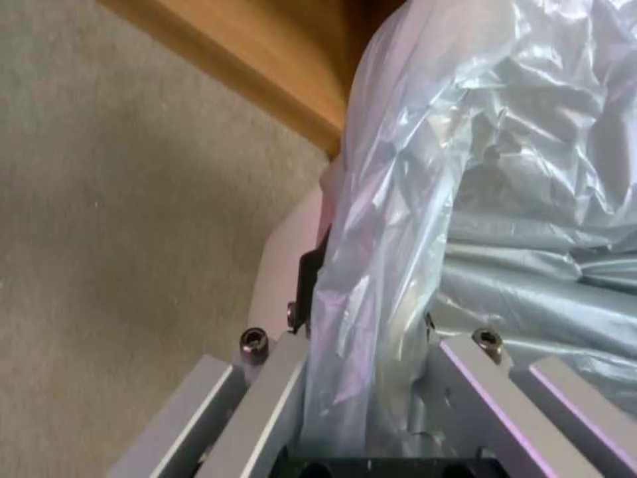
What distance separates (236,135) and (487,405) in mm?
430

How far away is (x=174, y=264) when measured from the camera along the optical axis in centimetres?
38.1

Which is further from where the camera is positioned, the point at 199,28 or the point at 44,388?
the point at 199,28

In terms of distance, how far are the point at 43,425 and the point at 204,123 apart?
297 millimetres

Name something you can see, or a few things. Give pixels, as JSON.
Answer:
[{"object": "bin", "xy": [281, 265]}]

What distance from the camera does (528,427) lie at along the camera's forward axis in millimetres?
66

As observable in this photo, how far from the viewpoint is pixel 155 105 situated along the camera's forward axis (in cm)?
40.2

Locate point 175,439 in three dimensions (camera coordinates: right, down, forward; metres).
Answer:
(-0.030, 0.032, 0.068)

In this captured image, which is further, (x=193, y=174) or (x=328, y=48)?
(x=328, y=48)

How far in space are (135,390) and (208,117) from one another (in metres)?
0.263

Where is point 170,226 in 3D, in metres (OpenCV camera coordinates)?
(-0.176, -0.011, 0.387)

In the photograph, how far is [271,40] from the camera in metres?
0.428

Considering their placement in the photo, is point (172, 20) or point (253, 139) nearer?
point (172, 20)

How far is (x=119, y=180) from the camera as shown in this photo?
0.368 m

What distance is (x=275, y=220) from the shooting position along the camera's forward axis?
45.5 cm

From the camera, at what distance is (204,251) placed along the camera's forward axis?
401 mm

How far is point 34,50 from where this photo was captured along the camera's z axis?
348 millimetres

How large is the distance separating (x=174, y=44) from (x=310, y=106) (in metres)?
0.184
